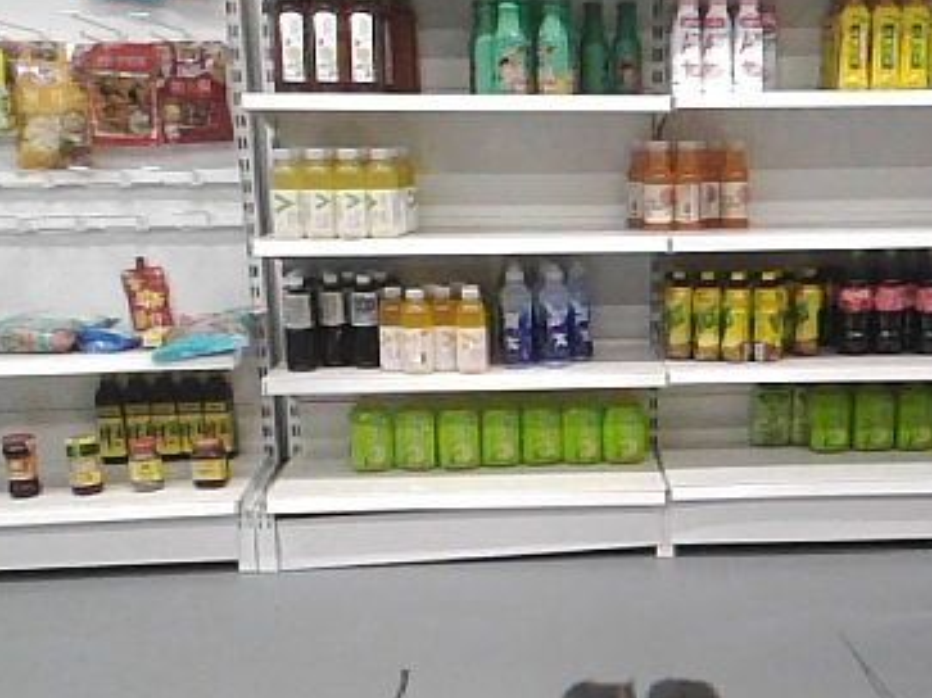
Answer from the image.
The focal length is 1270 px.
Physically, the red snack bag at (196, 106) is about 207 mm in length.
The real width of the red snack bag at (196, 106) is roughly 136 mm.
